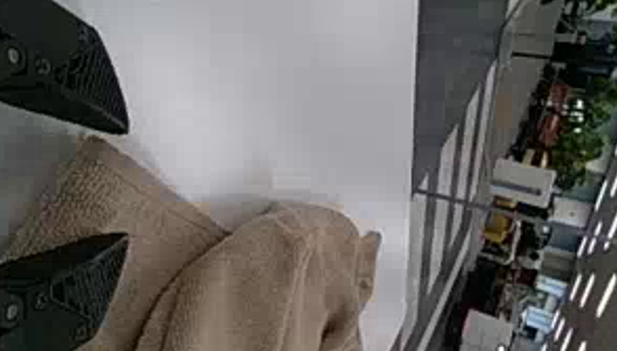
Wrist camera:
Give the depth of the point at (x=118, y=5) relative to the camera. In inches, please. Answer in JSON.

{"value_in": 8.1}

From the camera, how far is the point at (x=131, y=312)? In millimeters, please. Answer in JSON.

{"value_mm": 246}

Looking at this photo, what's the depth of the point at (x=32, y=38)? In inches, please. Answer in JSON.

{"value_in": 5.7}

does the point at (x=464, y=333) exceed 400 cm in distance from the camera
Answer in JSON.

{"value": true}

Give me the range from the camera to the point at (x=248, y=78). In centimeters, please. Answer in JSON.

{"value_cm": 29.8}

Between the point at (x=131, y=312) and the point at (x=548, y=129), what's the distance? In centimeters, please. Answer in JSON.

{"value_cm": 937.2}

